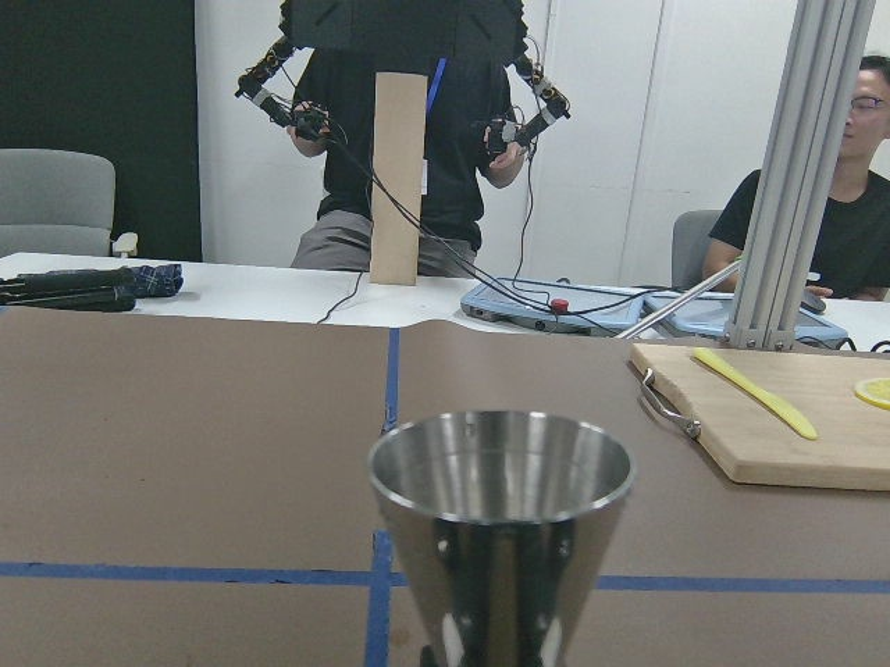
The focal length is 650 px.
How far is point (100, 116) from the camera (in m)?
2.177
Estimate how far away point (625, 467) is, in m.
0.219
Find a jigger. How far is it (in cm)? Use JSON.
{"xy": [490, 587], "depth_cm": 19.3}
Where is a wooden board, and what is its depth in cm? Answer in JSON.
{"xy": [755, 448], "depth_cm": 44.3}
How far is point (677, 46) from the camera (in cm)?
240.3
